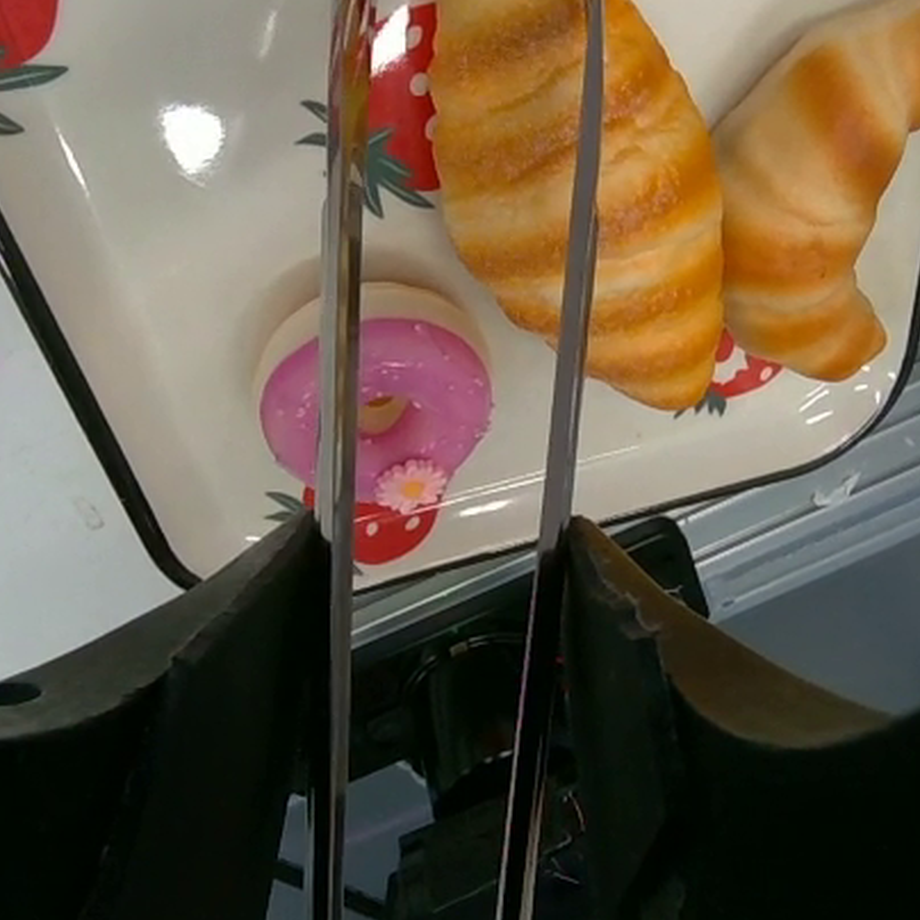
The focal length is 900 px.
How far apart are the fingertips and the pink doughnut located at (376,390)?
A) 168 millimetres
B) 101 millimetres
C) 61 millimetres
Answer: B
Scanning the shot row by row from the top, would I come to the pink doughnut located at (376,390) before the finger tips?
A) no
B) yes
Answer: B
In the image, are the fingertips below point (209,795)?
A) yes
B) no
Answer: B
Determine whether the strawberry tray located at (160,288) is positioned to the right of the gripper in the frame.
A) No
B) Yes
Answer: A
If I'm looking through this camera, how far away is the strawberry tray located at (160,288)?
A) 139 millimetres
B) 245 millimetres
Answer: B
